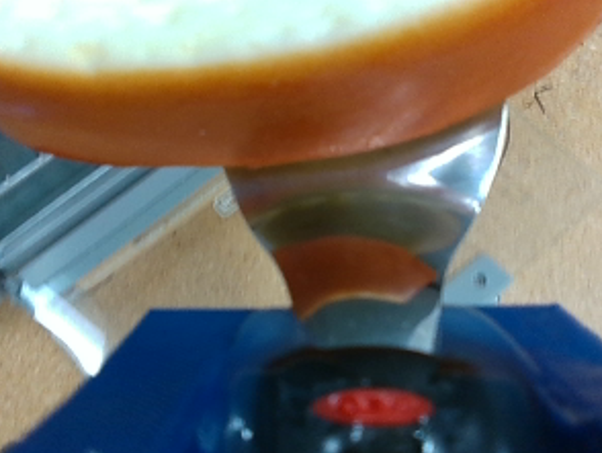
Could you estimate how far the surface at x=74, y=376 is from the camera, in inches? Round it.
15 inches.
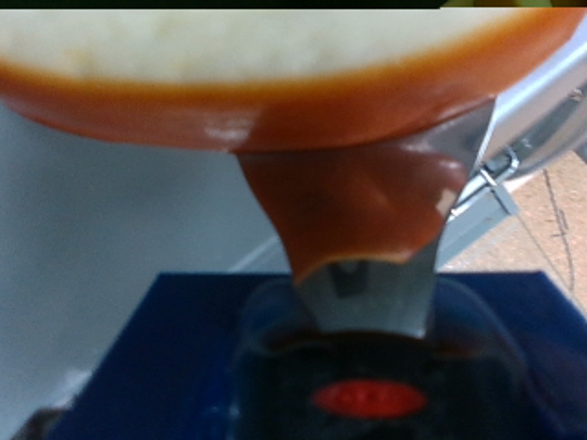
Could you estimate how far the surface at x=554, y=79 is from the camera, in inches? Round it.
5 inches.
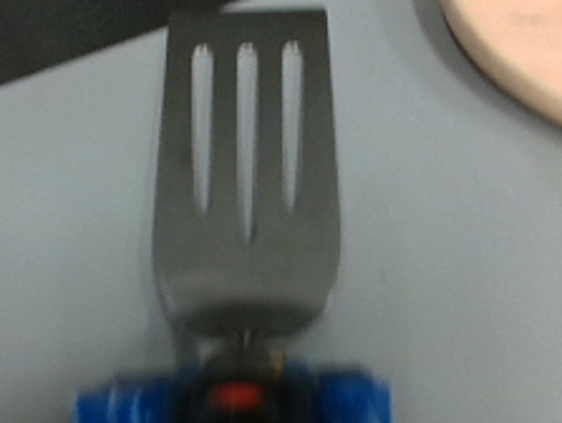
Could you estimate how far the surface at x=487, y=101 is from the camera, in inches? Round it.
8 inches.
